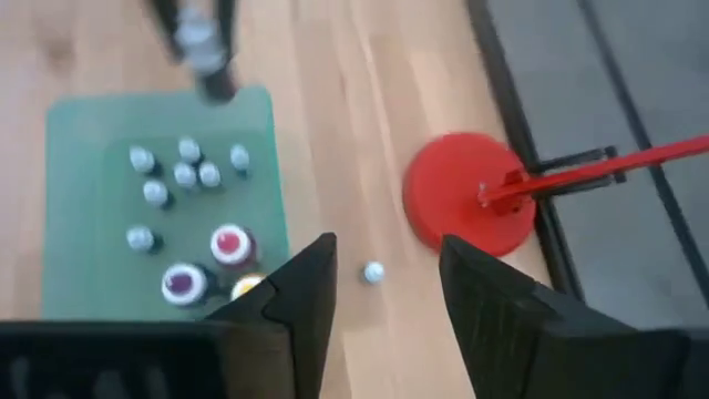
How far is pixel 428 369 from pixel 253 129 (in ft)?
1.02

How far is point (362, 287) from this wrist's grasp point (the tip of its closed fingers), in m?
0.27

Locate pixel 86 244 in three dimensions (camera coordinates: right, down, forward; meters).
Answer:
(-0.255, 0.042, 0.341)

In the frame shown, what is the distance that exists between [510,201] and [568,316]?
30.7cm

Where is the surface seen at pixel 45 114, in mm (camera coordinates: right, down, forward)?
(-318, -88, 369)

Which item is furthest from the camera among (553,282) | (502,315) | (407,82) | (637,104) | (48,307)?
(637,104)

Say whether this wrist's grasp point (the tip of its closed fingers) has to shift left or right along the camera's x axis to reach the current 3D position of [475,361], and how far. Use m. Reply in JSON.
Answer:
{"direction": "right", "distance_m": 0.018}

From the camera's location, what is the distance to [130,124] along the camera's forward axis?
14.25 inches

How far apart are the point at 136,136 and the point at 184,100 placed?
7.4cm

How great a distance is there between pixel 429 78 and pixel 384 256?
0.762 ft

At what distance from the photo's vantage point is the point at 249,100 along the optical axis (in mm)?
404

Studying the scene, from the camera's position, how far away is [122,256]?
34.2 cm

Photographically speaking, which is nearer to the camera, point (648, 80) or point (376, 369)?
point (376, 369)

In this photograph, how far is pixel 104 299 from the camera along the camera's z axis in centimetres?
33.0

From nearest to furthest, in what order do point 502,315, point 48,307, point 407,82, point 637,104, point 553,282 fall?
point 502,315 < point 48,307 < point 553,282 < point 407,82 < point 637,104

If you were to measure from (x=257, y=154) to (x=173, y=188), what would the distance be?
0.09m

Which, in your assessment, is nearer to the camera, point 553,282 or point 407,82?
point 553,282

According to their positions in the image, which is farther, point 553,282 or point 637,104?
point 637,104

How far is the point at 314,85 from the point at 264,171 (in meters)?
0.12

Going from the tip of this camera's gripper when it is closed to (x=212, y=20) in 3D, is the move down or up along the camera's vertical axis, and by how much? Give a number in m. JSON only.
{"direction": "up", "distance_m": 0.093}

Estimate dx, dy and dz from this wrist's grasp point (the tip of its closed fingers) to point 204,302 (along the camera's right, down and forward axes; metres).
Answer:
(-0.123, 0.058, 0.162)

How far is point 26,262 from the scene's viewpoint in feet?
1.08

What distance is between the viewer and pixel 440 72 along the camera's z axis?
0.46 meters

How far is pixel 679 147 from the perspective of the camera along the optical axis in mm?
269

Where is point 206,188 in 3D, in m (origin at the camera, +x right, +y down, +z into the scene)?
(-0.152, -0.012, 0.372)

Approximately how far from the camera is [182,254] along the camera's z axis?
13.82 inches

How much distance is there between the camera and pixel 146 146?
1.230 feet
